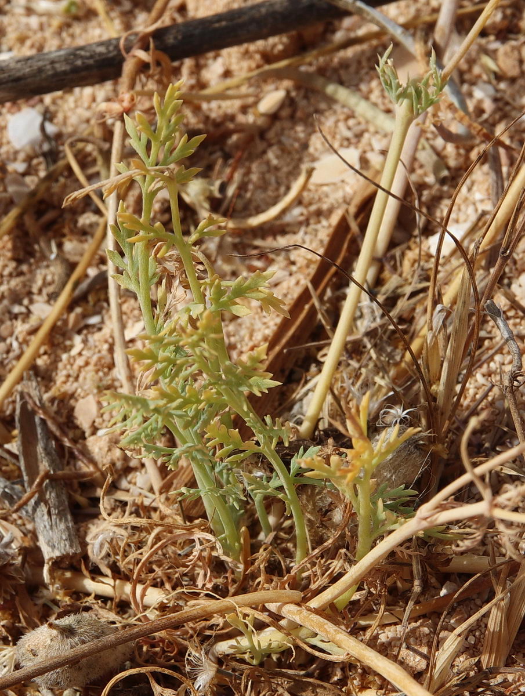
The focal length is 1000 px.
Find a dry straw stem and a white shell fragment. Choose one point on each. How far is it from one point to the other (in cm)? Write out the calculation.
Dry straw stem: pixel (358, 268), depth ≈ 13.8 cm
White shell fragment: pixel (28, 128), depth ≈ 18.1 cm
Gap across the image ≈ 6.3 cm
Depth gap = 18.1 - 13.8 = 4.3 cm
Total distance = √(gap across the image² + depth gap²) = √(6.3² + 4.3²) = 7.6 cm
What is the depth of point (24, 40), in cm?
18.9
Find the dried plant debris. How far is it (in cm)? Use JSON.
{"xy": [67, 641], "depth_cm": 12.9}
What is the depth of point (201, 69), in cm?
18.5
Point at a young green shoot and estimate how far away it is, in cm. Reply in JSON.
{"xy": [190, 341], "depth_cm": 10.6}
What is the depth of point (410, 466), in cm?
13.2
